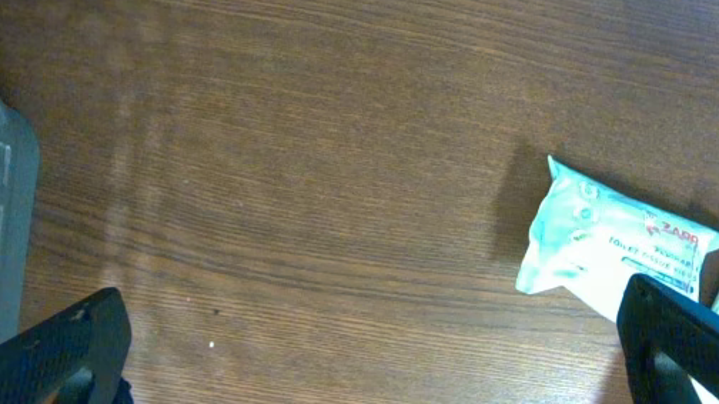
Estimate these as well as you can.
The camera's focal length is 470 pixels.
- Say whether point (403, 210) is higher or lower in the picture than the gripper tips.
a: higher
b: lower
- a: higher
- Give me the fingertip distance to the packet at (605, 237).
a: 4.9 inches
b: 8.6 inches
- b: 8.6 inches
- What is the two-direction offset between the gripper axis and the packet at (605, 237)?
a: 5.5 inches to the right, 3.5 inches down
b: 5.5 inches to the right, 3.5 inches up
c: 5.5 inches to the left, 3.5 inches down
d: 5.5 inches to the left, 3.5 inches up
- a: 5.5 inches to the right, 3.5 inches down
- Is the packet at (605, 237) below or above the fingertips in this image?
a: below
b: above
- b: above
